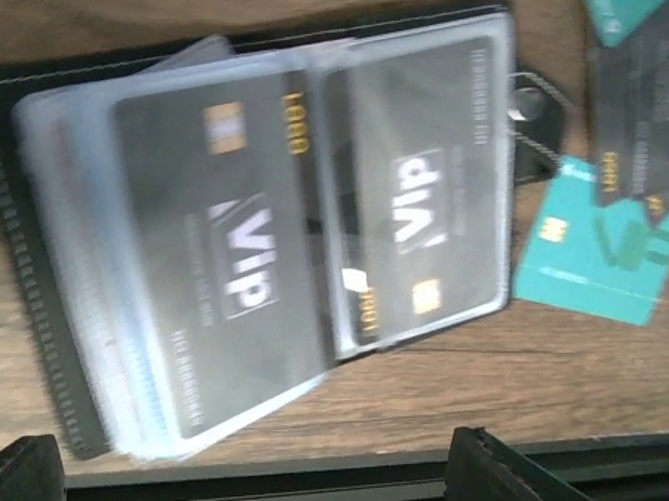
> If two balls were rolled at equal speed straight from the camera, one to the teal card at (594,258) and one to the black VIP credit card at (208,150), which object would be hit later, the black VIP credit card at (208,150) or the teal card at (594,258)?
the teal card
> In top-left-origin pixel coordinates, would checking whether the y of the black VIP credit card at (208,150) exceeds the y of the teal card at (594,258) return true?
no
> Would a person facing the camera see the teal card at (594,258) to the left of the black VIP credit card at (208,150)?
yes
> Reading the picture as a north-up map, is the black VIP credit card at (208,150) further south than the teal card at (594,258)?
no
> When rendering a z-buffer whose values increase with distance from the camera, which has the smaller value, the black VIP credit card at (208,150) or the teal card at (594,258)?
the black VIP credit card
